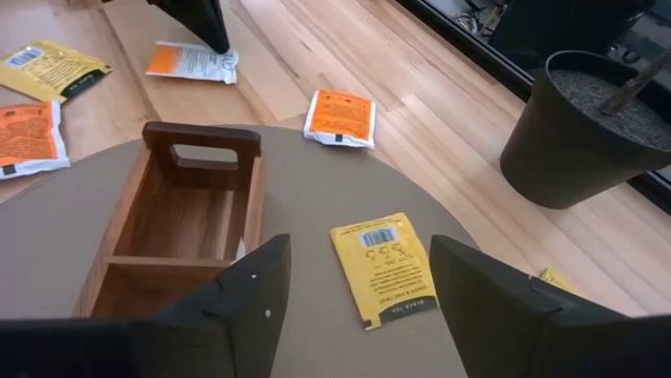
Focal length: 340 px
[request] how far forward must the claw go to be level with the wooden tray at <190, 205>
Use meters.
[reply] ~0.124 m
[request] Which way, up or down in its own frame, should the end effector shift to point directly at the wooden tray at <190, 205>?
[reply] down
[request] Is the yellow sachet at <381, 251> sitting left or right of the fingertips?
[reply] right
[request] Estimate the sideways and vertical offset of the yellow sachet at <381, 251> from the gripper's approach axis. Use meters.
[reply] right by 0.024 m, down by 0.071 m
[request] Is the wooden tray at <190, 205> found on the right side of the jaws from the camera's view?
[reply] no
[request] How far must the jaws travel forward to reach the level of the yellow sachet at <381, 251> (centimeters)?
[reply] ~11.9 cm
